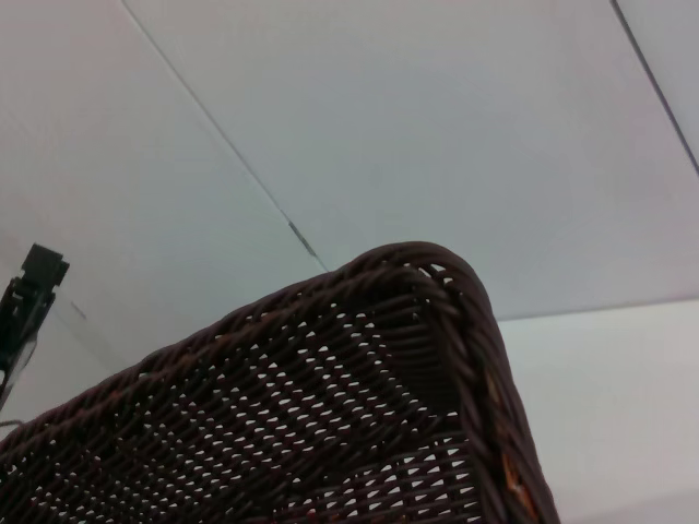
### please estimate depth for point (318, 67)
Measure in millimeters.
530 millimeters, roughly.

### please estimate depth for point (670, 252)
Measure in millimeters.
465 millimeters, roughly.

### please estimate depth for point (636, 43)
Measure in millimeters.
390 millimeters, roughly.

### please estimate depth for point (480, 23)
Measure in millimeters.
431 millimeters, roughly.

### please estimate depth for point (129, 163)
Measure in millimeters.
784 millimeters, roughly.

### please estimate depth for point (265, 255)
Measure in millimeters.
755 millimeters, roughly.

